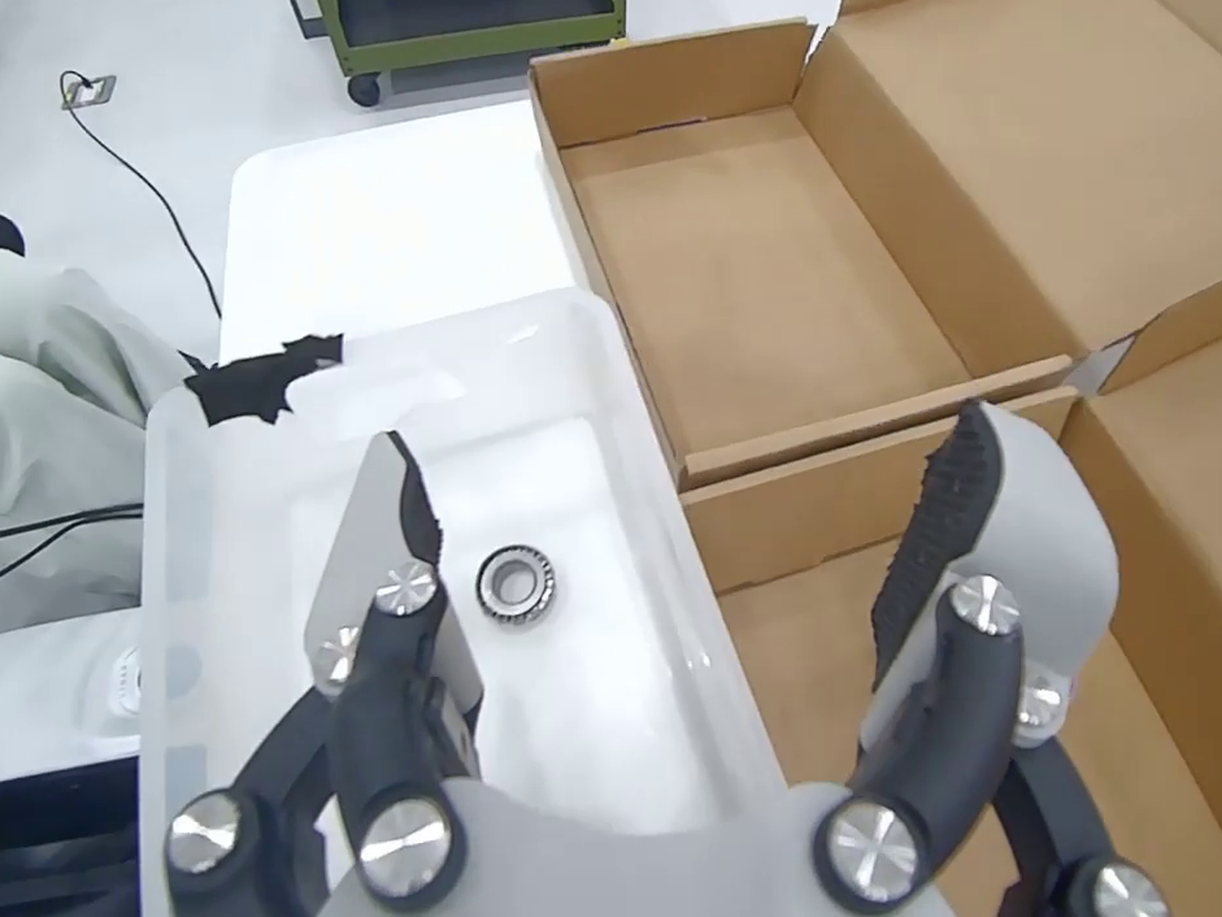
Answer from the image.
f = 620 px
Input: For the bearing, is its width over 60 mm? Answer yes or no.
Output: no
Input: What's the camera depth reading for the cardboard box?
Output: Depth: 281 mm.
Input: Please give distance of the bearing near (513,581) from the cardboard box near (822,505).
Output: Around 154 mm, point to point.
